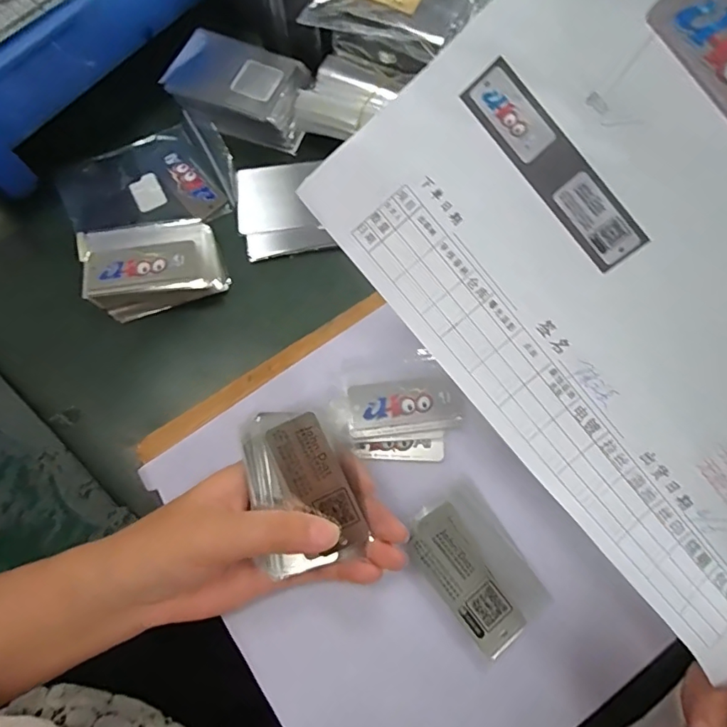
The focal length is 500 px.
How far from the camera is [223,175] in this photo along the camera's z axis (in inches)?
14.55

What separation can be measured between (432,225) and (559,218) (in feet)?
0.167

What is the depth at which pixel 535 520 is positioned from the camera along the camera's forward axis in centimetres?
29.3

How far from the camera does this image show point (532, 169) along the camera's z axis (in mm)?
201

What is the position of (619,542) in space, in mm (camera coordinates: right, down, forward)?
(112, 78, 219)

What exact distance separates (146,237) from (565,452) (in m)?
0.279

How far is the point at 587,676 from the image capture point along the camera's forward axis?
26.6 cm

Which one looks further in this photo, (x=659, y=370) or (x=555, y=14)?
(x=659, y=370)

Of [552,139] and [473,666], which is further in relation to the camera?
[473,666]

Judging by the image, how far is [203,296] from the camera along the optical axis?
345mm

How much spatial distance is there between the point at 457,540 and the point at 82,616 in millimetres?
193

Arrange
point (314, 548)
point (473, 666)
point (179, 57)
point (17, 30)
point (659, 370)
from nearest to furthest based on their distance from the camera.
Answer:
1. point (659, 370)
2. point (314, 548)
3. point (473, 666)
4. point (17, 30)
5. point (179, 57)

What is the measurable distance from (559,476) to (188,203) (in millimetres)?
310

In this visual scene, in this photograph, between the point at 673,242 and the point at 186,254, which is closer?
the point at 673,242

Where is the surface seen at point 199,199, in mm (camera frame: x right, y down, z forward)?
(-120, -120, 370)

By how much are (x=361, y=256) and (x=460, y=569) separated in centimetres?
17.5

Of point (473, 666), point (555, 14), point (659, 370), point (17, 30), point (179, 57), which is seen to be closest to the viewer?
point (555, 14)

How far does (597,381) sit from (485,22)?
0.150 meters

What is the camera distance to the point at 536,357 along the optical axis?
217 mm

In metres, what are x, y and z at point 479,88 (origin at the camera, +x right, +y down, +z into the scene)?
(0.046, -0.108, 0.199)

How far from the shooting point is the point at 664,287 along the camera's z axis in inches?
7.80

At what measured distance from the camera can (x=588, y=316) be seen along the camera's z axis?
0.689 feet

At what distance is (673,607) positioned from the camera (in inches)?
8.56
